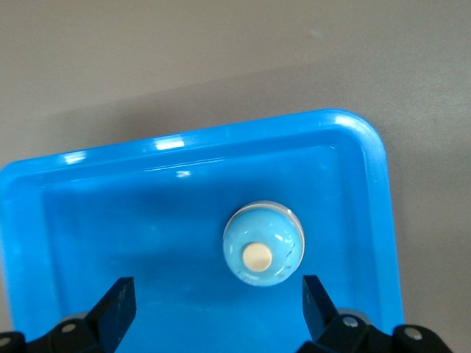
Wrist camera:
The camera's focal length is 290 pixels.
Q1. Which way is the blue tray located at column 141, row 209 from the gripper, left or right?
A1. left

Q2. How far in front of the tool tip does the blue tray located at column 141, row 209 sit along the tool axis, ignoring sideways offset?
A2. about 0.094 m

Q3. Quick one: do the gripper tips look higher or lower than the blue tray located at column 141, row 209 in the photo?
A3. lower

